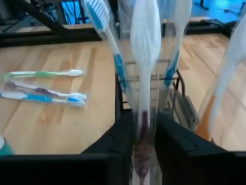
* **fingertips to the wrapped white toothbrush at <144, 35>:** 0.052 meters
